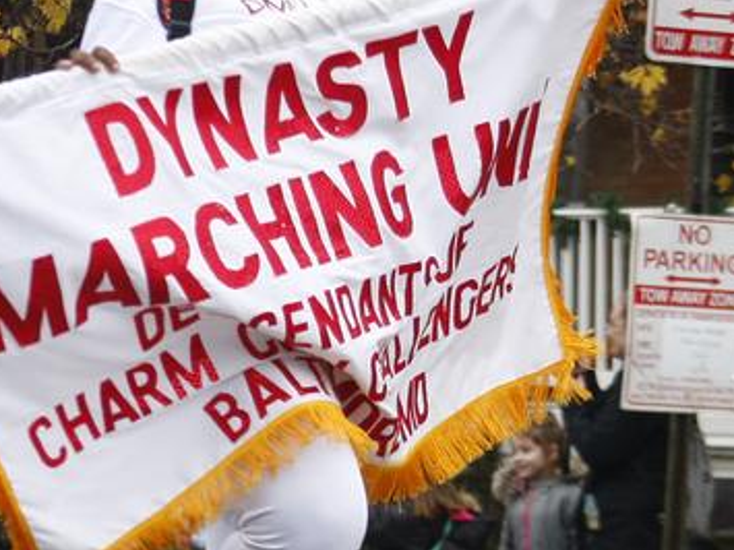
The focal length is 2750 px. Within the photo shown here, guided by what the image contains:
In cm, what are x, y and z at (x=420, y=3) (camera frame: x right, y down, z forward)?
(12, -59, 602)

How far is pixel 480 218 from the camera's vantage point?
20.2ft

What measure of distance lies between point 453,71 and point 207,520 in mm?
1209

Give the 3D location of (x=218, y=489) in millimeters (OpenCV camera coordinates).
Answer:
(-298, 429, 5501)

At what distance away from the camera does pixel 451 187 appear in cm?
605

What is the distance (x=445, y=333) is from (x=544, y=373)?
0.40m

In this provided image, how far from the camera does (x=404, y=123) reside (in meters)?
5.97

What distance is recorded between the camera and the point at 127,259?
5.54 m

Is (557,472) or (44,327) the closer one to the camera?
(44,327)

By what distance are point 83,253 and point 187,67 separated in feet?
1.45

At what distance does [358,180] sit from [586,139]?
44.7 feet

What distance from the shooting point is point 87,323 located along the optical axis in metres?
5.57

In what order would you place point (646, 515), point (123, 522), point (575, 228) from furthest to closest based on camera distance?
point (575, 228), point (646, 515), point (123, 522)

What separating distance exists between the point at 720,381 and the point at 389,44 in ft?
13.4

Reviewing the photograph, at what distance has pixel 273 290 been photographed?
559 cm

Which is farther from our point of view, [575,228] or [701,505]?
[575,228]

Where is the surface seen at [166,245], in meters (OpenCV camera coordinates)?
(-0.41, -0.06, 5.58)

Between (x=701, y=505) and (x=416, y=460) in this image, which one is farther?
(x=701, y=505)

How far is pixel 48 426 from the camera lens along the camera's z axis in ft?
18.3

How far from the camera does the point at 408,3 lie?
19.7ft

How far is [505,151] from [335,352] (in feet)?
2.75

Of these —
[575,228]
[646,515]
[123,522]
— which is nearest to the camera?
[123,522]

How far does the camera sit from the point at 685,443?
393 inches
